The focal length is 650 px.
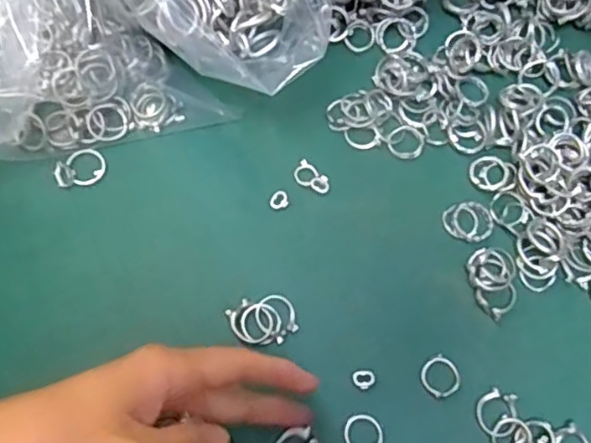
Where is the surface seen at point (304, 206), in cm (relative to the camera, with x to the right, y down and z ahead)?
(0.5, -0.9, 37.2)

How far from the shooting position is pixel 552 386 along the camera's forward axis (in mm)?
339

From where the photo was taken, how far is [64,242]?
14.38 inches

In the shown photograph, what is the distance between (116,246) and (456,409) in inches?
8.02

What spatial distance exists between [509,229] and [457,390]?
0.096 metres

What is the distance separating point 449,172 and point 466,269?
5.9cm

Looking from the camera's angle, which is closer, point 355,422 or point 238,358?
point 238,358

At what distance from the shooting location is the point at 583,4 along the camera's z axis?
396 mm

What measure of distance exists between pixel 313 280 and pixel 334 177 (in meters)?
0.063

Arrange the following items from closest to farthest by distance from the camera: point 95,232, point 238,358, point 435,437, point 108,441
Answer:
point 108,441 → point 238,358 → point 435,437 → point 95,232

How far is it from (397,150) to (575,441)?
0.601 ft

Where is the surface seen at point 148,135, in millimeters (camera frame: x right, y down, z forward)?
(-87, -51, 386)

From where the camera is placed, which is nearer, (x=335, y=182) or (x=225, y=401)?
(x=225, y=401)

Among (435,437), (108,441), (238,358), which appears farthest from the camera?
(435,437)

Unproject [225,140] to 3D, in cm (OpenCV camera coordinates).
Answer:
(-4.1, -4.9, 38.7)

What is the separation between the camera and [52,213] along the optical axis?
14.59 inches

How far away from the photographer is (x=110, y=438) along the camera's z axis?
24.3cm

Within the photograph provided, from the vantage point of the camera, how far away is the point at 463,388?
1.112 ft

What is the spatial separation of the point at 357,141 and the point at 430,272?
0.089 metres

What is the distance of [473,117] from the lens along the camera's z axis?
0.383m

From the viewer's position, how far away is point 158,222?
368mm

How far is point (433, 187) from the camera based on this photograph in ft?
1.223

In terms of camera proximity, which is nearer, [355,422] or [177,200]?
[355,422]
